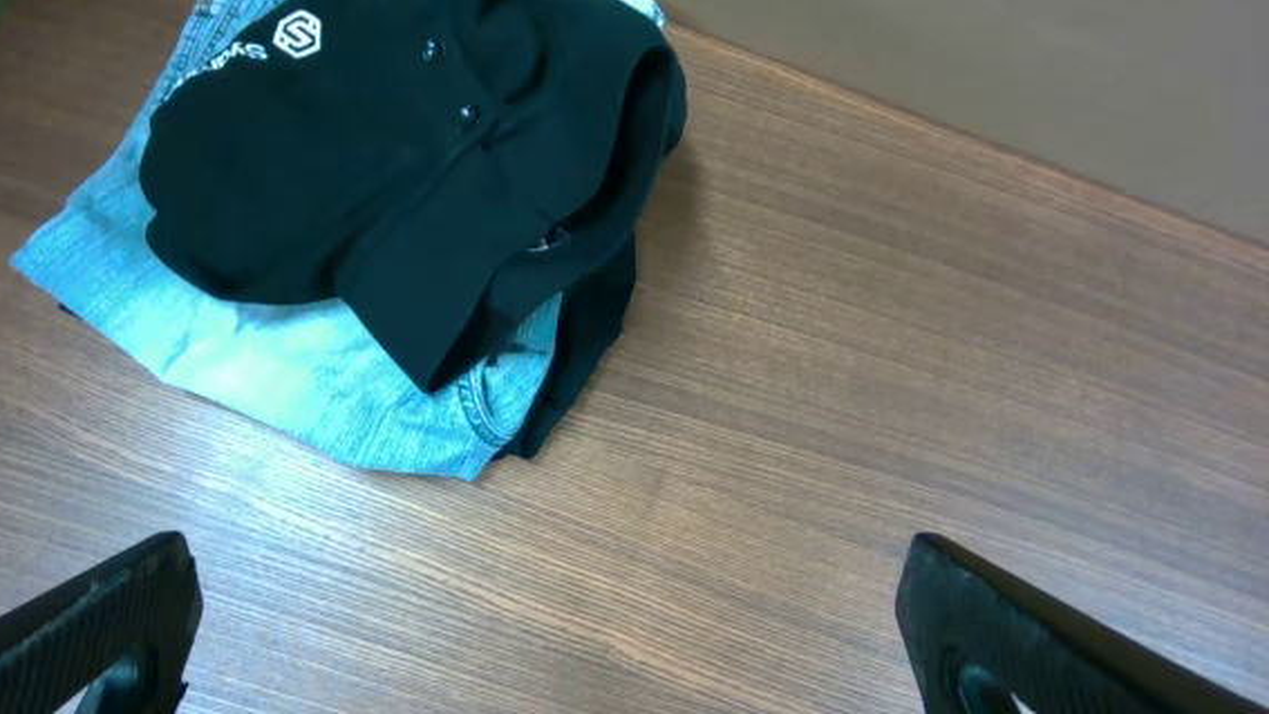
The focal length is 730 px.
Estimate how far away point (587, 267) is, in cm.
31.4
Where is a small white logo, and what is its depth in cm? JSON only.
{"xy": [296, 32], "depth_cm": 35.4}
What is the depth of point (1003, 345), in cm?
44.0
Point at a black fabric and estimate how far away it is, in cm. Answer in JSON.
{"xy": [365, 168], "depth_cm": 33.8}
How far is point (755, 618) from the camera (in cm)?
38.0
